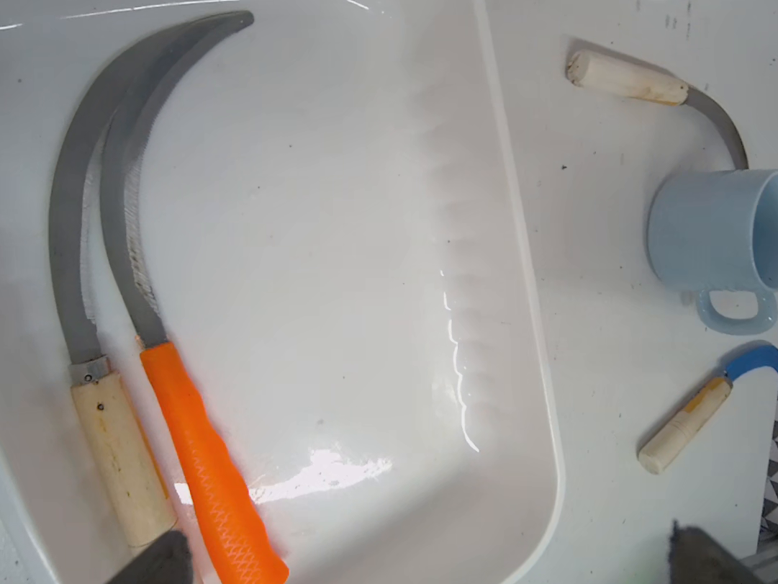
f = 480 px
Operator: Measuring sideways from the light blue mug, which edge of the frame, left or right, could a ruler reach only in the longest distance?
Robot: left
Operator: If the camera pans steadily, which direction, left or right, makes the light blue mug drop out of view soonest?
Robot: left
